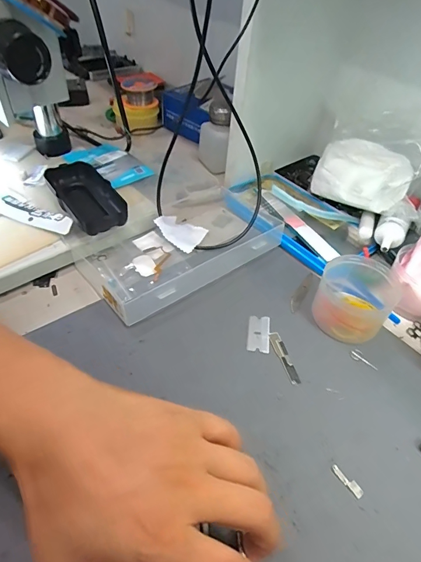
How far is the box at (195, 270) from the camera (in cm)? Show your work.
Endpoints: (98, 295), (266, 212)
Real span: about 19.7 cm
Apparent span = sqrt((266 - 98)^2 + (295 - 212)^2) = 187 px
Focal length: about 380 px
Depth = focal length * real span / apparent span = 380 * 19.7 / 187 = 40.0 cm
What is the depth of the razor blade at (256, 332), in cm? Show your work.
Endpoints: (263, 316), (261, 353)
Real span: about 3.2 cm
Apparent span = sqrt((263 - 261)^2 + (353 - 316)^2) = 37 px
Depth = focal length * real span / apparent span = 380 * 3.2 / 37 = 32.9 cm
